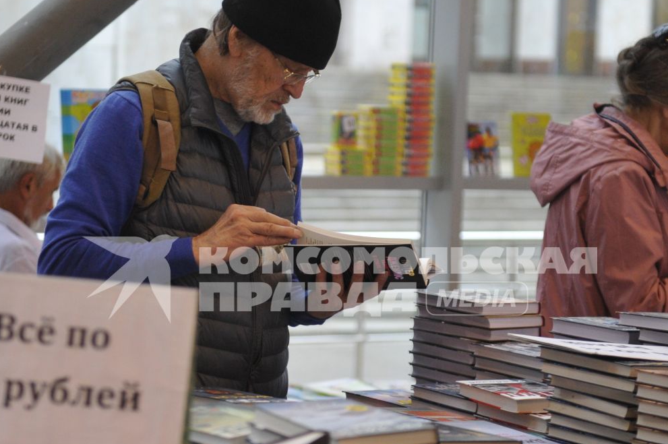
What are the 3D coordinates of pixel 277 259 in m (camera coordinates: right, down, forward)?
(-0.10, 0.07, 2.18)

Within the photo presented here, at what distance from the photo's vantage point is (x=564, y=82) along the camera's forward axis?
8.15 meters

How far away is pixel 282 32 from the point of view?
2.29 meters

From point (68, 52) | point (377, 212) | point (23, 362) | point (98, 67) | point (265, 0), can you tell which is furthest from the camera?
point (377, 212)

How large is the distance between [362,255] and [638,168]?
892mm

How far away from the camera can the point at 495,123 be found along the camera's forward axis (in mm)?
4584

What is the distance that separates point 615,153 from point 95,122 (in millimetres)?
1193

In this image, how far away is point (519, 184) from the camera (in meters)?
4.50

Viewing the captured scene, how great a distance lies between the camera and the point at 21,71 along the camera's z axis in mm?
2655

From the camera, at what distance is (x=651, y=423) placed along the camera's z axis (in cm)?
200

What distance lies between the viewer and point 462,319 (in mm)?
2712

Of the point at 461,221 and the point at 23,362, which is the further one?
the point at 461,221

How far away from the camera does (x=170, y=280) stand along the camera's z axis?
2.19 metres

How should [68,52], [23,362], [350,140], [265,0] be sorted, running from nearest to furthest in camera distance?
[23,362] < [265,0] < [68,52] < [350,140]

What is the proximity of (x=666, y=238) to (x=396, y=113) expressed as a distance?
1704mm

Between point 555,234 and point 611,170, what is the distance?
21 cm

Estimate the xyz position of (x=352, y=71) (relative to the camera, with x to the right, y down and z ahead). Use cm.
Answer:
(11, -94, 757)

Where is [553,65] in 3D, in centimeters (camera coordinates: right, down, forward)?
(143, -103, 788)

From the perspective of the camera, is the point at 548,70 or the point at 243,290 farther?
the point at 548,70

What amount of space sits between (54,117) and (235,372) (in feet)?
8.79

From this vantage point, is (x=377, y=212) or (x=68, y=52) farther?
(x=377, y=212)

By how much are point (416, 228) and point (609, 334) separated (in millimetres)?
2660

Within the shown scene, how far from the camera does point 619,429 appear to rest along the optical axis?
2051mm
